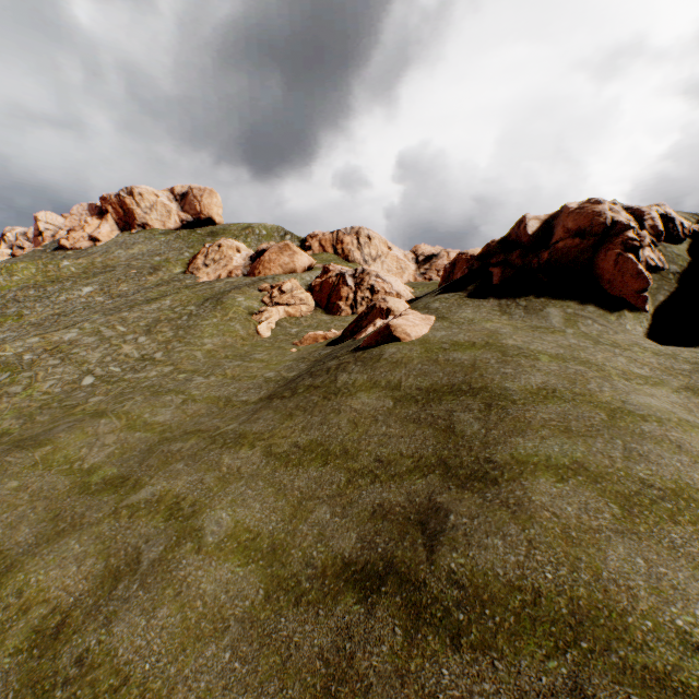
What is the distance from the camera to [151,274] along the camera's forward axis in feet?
180

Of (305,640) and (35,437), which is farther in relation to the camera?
(35,437)

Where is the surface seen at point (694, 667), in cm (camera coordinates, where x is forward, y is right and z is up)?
(425, 419, -387)

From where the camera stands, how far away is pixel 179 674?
602 centimetres

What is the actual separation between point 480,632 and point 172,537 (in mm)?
7347

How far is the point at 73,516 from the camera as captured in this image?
10336 millimetres

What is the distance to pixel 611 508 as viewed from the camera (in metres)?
6.61

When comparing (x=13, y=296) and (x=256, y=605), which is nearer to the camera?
(x=256, y=605)

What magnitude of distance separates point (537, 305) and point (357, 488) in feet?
45.4

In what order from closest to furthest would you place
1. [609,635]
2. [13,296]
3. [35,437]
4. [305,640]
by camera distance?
[609,635]
[305,640]
[35,437]
[13,296]

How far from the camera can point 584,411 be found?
940 centimetres

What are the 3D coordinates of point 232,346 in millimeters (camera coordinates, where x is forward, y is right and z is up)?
(28734, -9653, 224)

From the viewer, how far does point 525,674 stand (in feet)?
15.4

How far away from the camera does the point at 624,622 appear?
4.88 meters

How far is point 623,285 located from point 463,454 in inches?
554

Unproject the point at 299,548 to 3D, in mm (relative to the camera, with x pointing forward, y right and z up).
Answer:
(8000, -1138, -4562)

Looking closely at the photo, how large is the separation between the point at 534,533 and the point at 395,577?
8.66 feet

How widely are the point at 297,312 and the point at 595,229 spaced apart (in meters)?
26.0

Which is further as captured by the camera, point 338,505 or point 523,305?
point 523,305

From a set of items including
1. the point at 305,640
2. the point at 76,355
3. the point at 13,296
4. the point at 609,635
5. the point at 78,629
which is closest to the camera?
the point at 609,635

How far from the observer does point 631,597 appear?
5.10 meters

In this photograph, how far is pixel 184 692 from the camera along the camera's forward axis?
226 inches

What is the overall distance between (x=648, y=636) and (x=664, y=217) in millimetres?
22589
